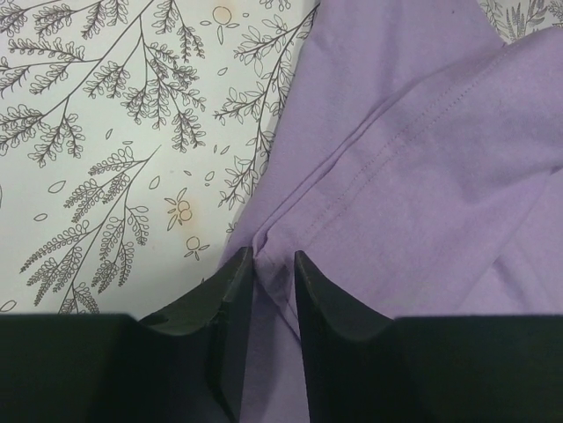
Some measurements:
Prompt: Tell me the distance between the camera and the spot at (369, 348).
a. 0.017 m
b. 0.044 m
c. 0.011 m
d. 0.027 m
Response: b. 0.044 m

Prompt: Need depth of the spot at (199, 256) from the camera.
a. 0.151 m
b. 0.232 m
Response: a. 0.151 m

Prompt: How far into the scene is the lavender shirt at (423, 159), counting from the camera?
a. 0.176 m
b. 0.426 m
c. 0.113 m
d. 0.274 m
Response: a. 0.176 m

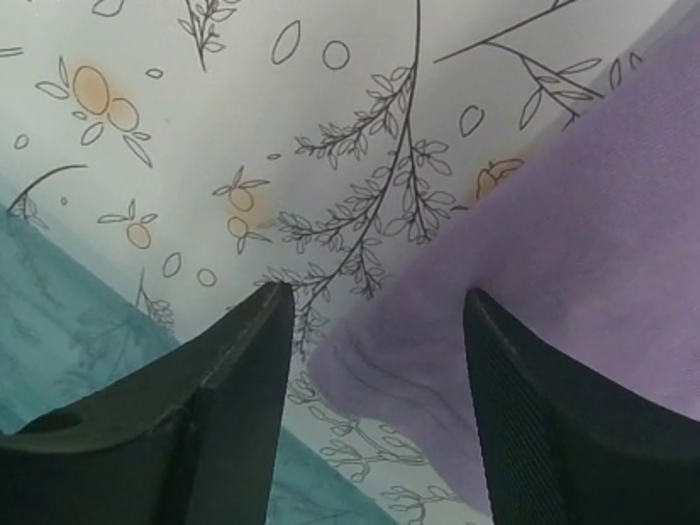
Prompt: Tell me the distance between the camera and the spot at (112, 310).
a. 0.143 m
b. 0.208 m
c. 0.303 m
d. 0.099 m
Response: b. 0.208 m

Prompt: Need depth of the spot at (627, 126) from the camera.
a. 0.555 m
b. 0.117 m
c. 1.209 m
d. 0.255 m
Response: b. 0.117 m

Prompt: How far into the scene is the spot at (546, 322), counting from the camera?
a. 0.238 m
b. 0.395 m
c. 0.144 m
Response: c. 0.144 m

